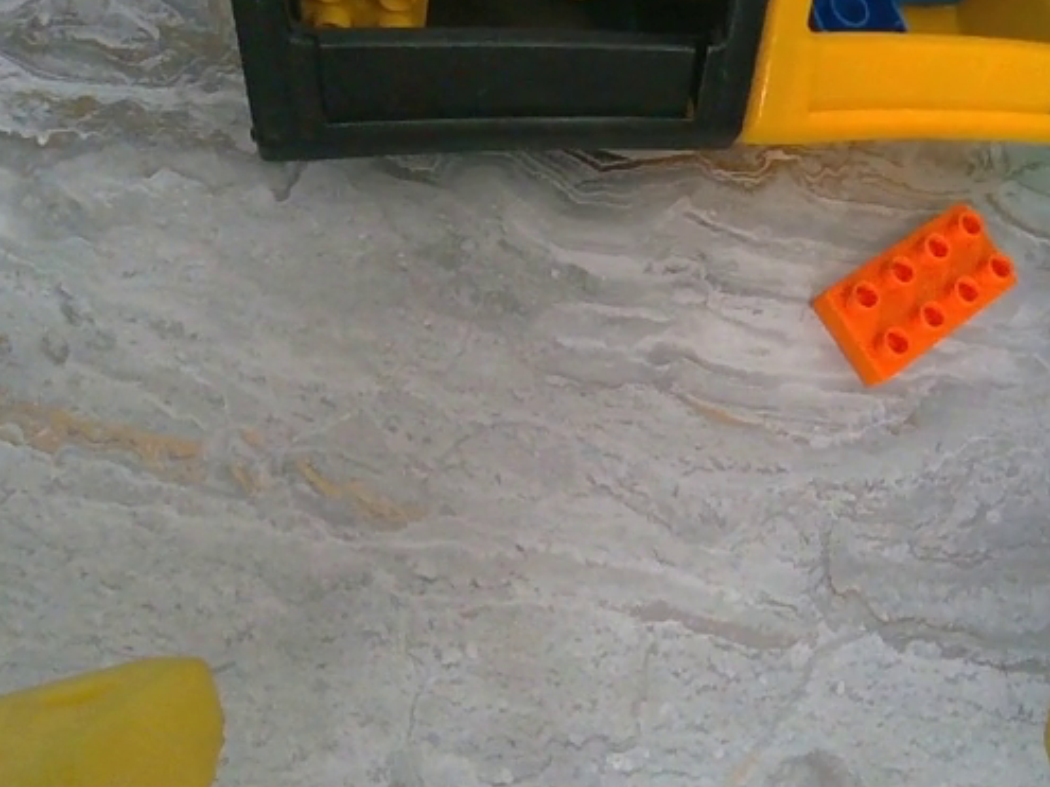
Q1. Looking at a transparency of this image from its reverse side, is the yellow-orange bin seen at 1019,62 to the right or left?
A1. left

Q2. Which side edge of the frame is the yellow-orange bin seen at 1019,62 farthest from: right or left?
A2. left

